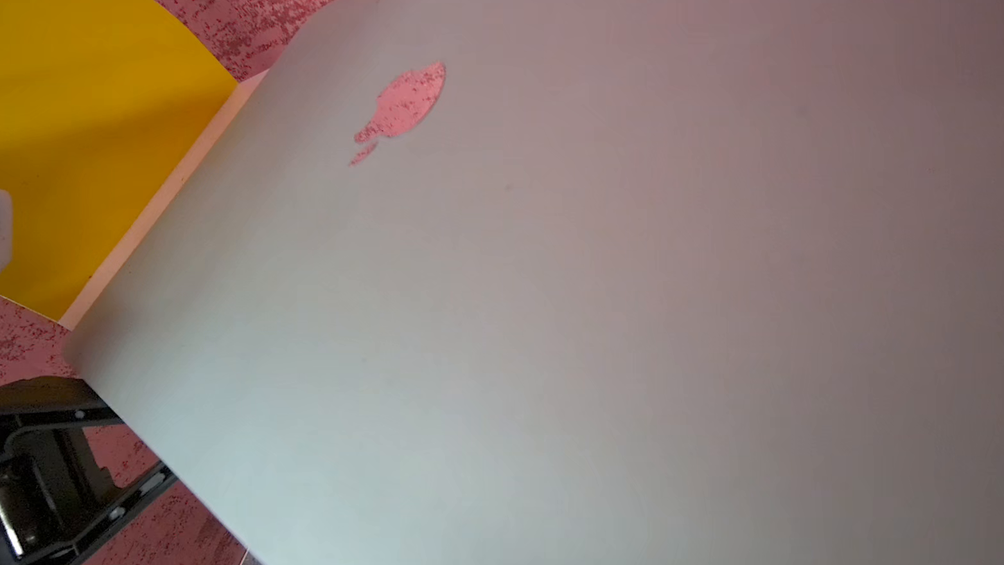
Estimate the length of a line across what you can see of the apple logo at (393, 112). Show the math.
Actual size ≈ 3.3 cm
Edge pixels: (363, 143), (443, 64)
Size in pixels = √((443 - 363)² + (143 - 64)²) = 112 px
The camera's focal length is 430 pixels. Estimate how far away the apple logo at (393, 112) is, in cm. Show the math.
Depth = focal length · actual size / size in pixels = 430 · 3.3 / 112 = 12.7 cm
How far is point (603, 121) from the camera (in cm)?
8.1
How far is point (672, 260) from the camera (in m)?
0.060
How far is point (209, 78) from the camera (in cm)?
31.8
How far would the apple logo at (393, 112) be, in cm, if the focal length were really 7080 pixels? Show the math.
Depth = focal length · actual size / size in pixels = 7080 · 3.3 / 112 = 208.6 cm
